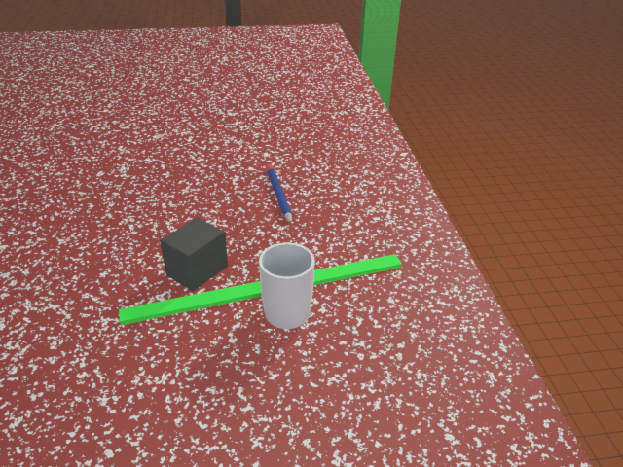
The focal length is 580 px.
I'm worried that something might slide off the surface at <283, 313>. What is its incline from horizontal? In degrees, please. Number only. 86
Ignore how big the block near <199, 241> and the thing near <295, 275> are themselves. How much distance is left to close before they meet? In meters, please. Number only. 0.064
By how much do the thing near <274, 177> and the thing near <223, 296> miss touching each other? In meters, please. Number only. 0.081
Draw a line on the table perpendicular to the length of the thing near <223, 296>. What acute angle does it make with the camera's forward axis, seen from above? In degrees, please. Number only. 18
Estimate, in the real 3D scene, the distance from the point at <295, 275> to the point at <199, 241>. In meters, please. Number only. 0.096
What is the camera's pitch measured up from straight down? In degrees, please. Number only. 53
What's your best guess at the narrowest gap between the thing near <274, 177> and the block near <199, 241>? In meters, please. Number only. 0.091
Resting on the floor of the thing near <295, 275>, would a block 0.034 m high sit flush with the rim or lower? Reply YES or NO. YES
